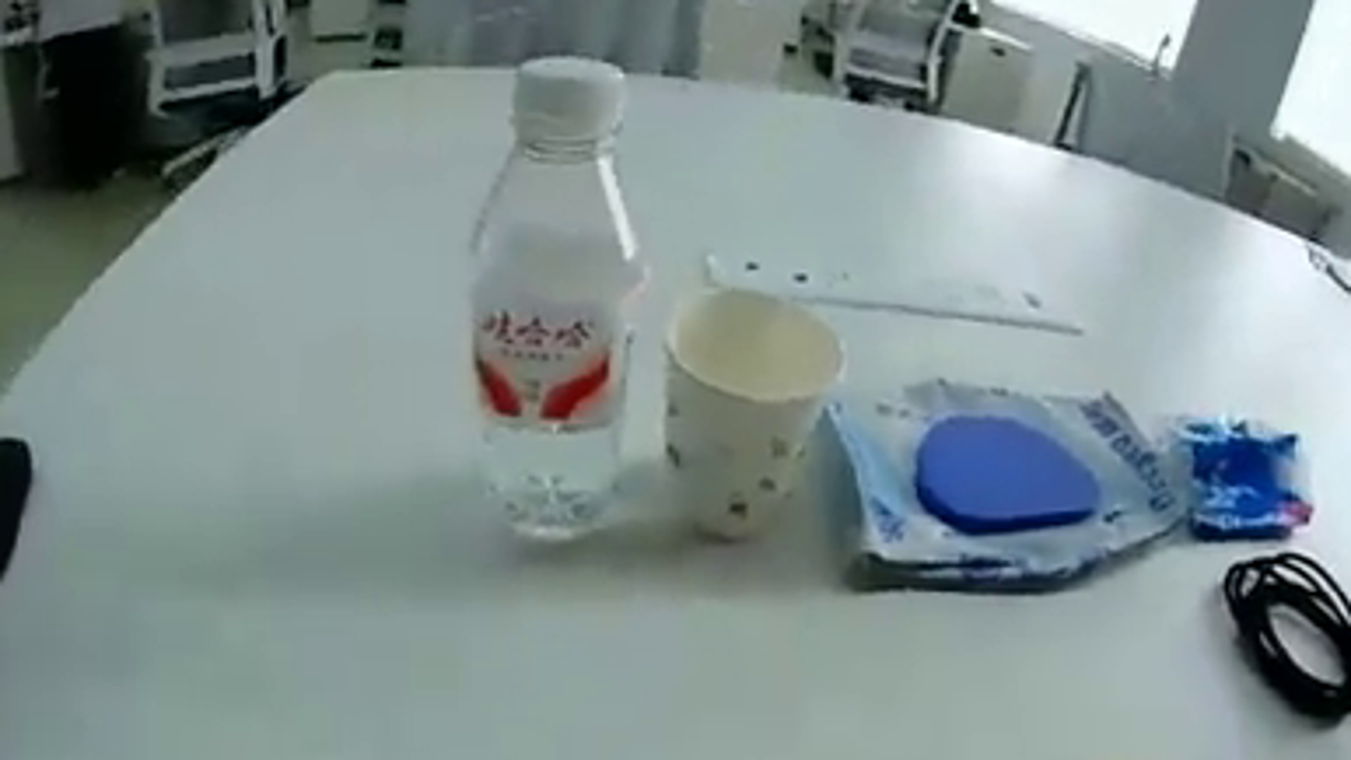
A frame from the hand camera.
Which side of centre, left or right, is the only one the small blue packet at (1244,464) is present in? right
With the camera turned upside down around its lens axis, which side of the paper cup would the small blue packet at (1244,464) be on, left or right? left
